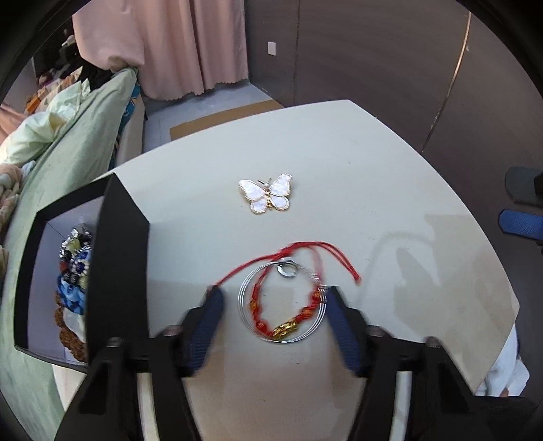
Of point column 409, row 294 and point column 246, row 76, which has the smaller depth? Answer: point column 409, row 294
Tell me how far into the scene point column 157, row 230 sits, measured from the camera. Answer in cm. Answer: about 14.5 centimeters
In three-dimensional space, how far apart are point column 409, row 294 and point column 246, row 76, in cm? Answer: about 165.1 centimeters
